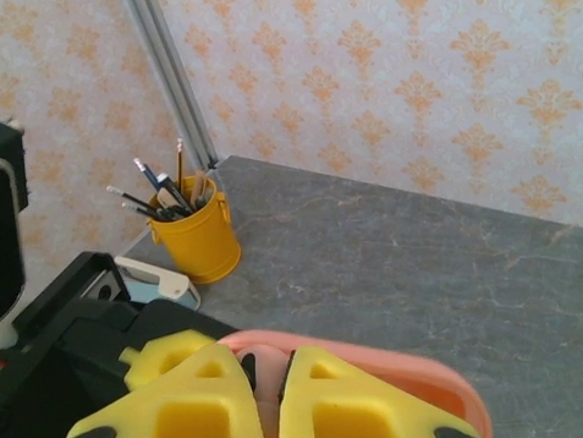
The point at (109, 204) has a depth from the camera of 78 centimeters.
The point at (298, 397) has a depth from the camera of 7 centimeters.
The point at (320, 34) has a depth from the camera of 61 centimeters.
The point at (230, 50) has a depth from the camera of 71 centimeters.
